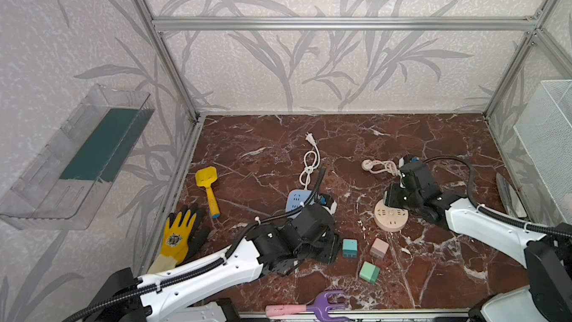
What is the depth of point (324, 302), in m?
0.794
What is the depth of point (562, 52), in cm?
88.8
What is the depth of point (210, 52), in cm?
106.6
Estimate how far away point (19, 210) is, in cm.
57.3
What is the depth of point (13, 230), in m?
0.565
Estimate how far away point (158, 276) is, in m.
0.448
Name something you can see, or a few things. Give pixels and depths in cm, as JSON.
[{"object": "green sponge in bin", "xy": [104, 154], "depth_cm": 64.1}, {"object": "purple pink toy rake", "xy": [322, 306], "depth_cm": 78.6}, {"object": "white power cord with plug", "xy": [311, 159], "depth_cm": 109.7}, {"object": "yellow toy shovel", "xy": [204, 177], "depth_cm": 102.6}]
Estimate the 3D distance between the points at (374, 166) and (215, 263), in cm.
66.9
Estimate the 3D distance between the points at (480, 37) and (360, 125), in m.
0.507
